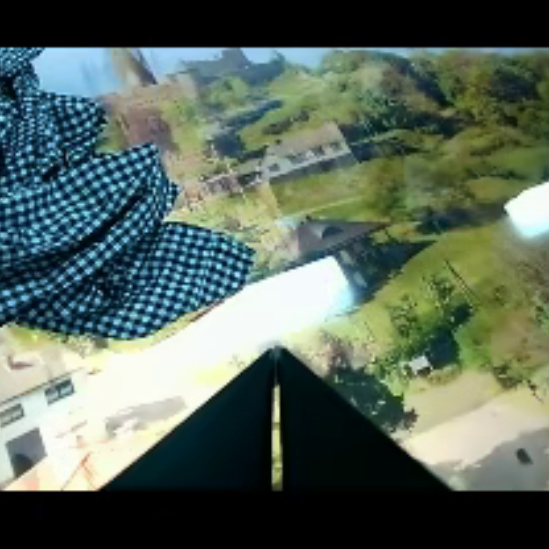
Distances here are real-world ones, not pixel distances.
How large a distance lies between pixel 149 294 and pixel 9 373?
0.133m

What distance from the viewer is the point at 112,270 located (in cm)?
56.3

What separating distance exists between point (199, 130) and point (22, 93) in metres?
0.175

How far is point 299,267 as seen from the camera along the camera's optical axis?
595 mm

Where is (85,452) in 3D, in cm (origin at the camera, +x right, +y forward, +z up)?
(-14.6, 48.5, -13.8)

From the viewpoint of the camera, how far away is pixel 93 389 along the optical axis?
146 millimetres

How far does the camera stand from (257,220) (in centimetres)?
61.7

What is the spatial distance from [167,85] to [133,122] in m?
0.064

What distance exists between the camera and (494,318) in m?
0.566

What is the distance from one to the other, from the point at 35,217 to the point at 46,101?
14.2 cm

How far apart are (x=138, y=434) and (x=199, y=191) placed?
0.803 ft

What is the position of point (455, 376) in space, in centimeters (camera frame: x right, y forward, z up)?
(15.1, 53.3, -8.5)

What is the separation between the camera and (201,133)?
66.0 centimetres

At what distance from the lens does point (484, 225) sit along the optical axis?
24.66 inches

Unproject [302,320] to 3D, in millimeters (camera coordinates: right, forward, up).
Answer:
(25, 566, -41)

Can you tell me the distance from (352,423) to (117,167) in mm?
503

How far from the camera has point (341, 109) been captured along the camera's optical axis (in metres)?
0.704

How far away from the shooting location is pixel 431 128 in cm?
70.3
